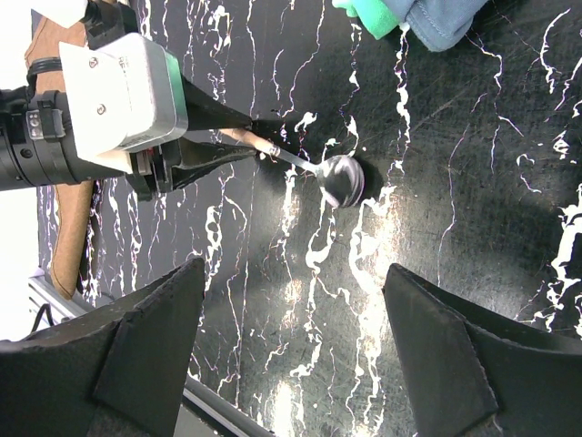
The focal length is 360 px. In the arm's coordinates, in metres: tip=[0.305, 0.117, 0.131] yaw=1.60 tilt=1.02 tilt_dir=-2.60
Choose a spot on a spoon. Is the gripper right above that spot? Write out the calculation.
Spoon: pixel (340, 173)
Spot straight below the gripper: (400, 245)
Gap right in the picture ≈ -0.038 m
Gap up in the picture ≈ 0.050 m
Picture right, in the arm's axes = (cos(yaw), sin(yaw)) = (cos(1.60), sin(1.60)) = (-0.029, 1.000)
Picture up, in the arm's axes = (-sin(yaw), cos(yaw)) = (-1.000, -0.029)
Move = gap right · picture right + gap up · picture up = -0.038 · (-0.029, 1.000) + 0.050 · (-1.000, -0.029) = (-0.049, -0.039) m
Target = tip + move = (0.305, 0.117) + (-0.049, -0.039) = (0.256, 0.078) m
Distance to move = √((-0.049)² + (-0.039)²) = 0.063 m
Lined up (within 0.02 m)? 0.063 ≥ 0.02, so no
